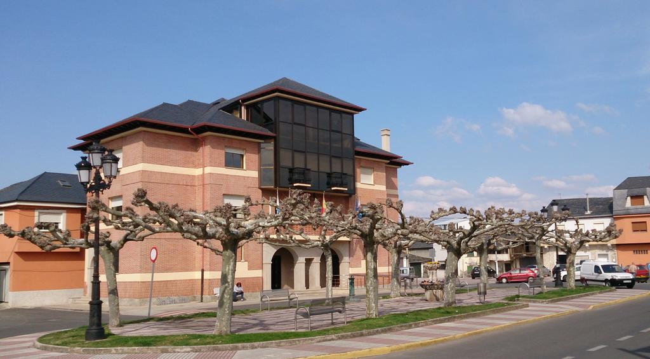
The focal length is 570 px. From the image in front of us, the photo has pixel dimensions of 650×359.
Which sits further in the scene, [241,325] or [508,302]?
[508,302]

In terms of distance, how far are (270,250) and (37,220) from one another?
15488 millimetres

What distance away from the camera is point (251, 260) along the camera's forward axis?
1416 inches

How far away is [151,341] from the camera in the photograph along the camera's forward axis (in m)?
14.8

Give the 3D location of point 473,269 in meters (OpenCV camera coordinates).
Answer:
(18.43, 11.13, 70.62)

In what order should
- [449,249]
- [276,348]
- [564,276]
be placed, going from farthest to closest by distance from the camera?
1. [564,276]
2. [449,249]
3. [276,348]

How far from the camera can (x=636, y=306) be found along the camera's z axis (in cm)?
2452

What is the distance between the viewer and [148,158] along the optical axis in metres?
33.3

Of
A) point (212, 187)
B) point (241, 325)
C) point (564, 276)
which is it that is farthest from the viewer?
point (564, 276)

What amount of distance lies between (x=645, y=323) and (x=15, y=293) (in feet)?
112

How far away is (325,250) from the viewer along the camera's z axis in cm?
2972

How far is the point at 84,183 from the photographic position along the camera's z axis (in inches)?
669

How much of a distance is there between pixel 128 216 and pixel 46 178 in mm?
28005

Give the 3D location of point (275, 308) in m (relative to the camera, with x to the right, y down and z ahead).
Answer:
(-2.35, 6.14, 27.08)

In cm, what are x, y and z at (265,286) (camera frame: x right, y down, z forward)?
(-385, 688, 3644)

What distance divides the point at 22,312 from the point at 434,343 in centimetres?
2529

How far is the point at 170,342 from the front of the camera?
1470 cm

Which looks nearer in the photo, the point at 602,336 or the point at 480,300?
the point at 602,336

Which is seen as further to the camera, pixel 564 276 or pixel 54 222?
pixel 564 276

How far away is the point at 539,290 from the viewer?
36875 mm

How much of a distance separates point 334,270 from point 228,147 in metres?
14.2

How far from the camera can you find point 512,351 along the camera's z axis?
1323cm

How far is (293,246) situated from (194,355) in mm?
23844
